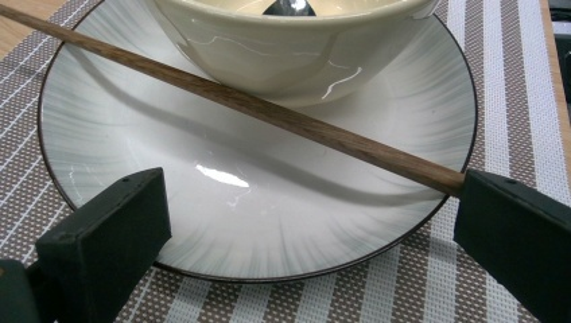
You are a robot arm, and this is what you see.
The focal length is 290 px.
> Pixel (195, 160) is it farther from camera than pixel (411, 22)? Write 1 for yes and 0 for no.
1
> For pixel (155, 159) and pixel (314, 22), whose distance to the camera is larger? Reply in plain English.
My answer is pixel (155, 159).
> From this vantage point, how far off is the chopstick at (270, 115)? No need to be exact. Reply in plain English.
Roughly 105 millimeters from the viewpoint.
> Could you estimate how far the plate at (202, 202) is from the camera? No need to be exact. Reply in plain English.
Roughly 119 millimeters from the viewpoint.
